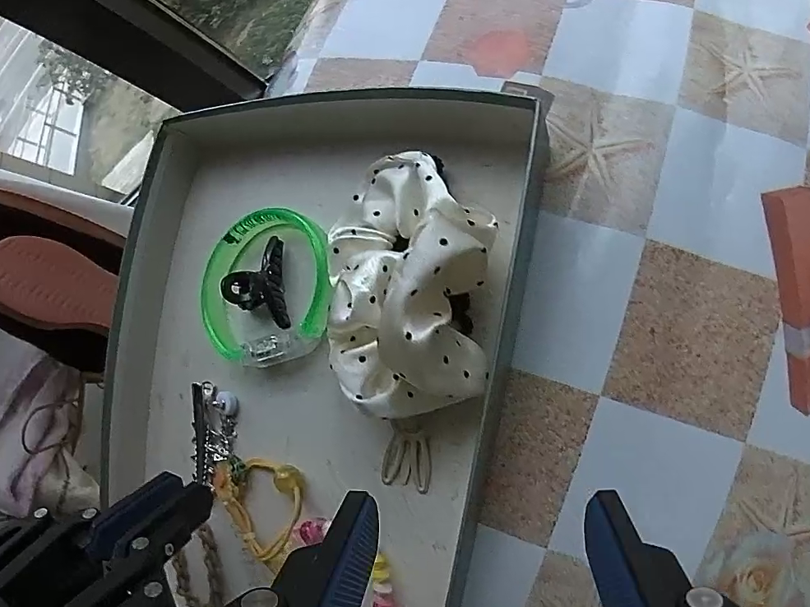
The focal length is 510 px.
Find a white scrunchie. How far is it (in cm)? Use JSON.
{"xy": [399, 359], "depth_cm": 16.0}
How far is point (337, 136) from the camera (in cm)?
21.9
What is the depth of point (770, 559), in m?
0.177
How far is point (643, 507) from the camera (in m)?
0.192
